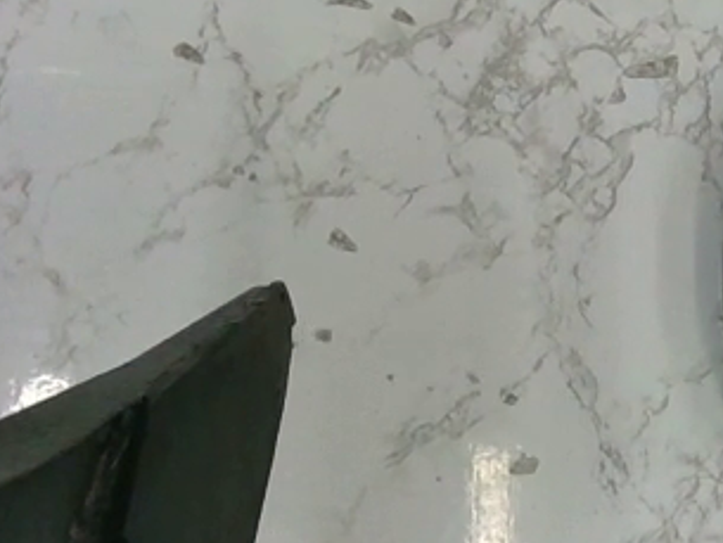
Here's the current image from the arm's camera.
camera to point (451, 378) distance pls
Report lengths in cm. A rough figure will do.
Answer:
34 centimeters
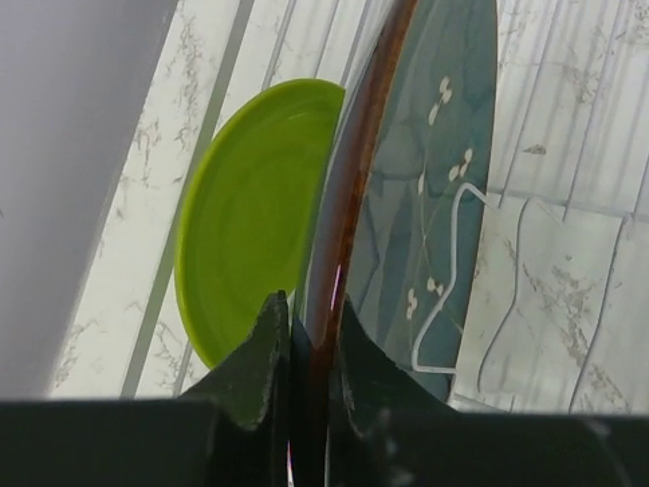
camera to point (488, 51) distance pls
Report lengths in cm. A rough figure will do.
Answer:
21 centimeters
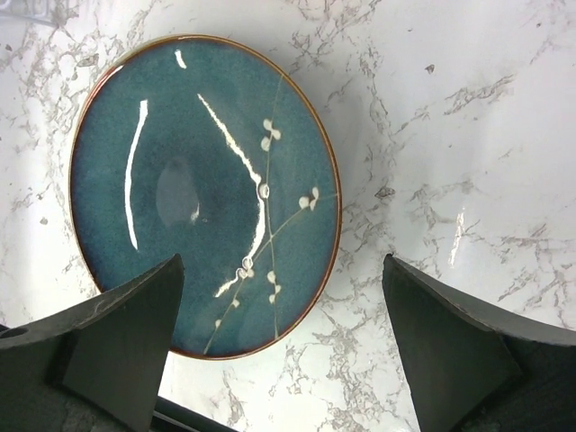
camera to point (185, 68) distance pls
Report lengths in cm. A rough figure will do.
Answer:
23 centimeters
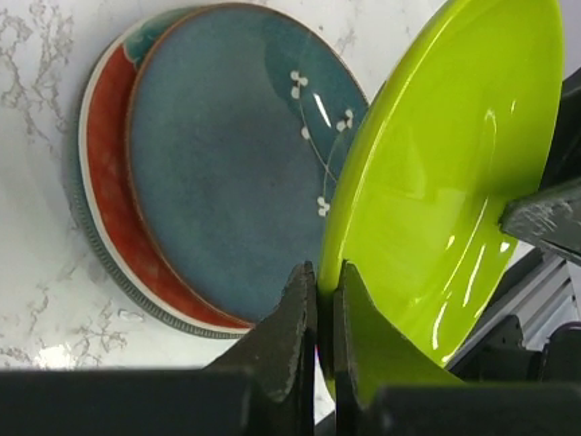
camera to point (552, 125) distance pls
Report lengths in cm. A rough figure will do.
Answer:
21 centimeters
